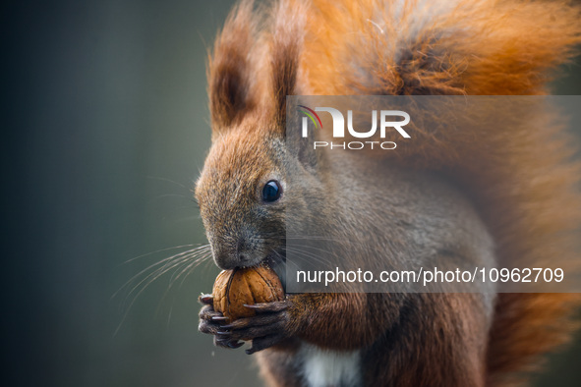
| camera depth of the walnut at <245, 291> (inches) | 13.3 |
